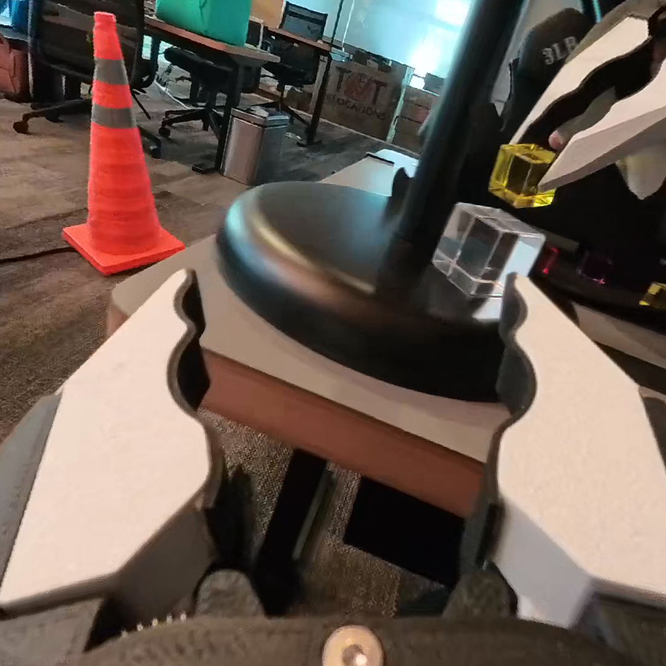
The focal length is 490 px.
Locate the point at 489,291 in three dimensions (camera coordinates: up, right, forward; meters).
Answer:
(0.023, 0.088, 0.271)

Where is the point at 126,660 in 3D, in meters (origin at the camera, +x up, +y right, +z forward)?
(-0.033, -0.021, 0.052)

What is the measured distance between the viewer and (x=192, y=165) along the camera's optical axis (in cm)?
294.0

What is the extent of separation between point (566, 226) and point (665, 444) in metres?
0.485

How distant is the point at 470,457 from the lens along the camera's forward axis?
0.204m

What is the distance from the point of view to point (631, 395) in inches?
3.42

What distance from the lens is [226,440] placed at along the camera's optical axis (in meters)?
1.132

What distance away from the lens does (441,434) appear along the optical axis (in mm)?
211

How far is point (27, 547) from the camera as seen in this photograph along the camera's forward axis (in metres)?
0.067

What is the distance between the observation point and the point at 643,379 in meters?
0.325

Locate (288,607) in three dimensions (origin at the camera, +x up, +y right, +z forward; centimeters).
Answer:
(-46.2, -7.2, 85.0)

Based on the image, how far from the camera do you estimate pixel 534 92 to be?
1.511 feet

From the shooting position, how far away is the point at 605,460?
0.075m
